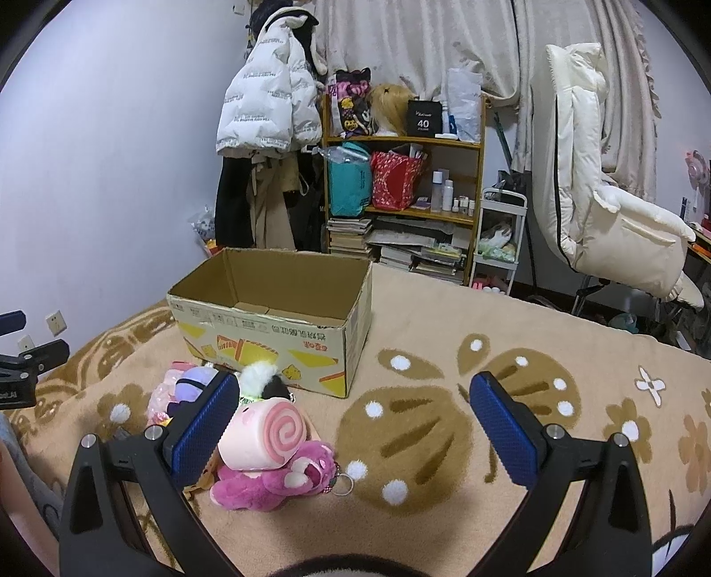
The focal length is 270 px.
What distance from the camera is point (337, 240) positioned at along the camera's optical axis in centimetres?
128.6

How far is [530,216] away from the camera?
1105 millimetres

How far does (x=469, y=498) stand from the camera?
7.52 inches

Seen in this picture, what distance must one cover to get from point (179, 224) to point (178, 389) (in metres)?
1.19

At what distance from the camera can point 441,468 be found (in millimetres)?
226

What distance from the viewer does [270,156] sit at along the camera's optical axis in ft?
3.48

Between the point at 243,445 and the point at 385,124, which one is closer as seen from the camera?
the point at 243,445

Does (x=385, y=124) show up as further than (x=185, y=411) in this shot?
Yes

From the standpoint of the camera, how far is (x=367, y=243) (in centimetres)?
126.7

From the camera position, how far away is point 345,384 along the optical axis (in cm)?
29.2

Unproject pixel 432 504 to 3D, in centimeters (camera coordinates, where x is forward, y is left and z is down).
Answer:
(19.2, -7.3, 19.6)

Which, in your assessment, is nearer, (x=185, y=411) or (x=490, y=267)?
(x=185, y=411)

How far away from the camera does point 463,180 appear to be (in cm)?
116.1

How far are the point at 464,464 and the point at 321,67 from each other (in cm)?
157.5

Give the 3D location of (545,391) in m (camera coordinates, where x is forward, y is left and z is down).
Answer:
(0.288, -0.259, 0.132)

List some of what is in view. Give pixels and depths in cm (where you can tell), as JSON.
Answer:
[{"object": "cream recliner", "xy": [599, 200]}, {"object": "magenta bear", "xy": [271, 482], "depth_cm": 17.6}, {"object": "pink swirl-roll plush", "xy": [266, 435], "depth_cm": 18.6}, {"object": "wooden shelf", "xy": [422, 214], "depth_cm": 111.6}]

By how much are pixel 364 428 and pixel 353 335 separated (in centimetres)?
10.4

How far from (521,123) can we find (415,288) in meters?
1.03
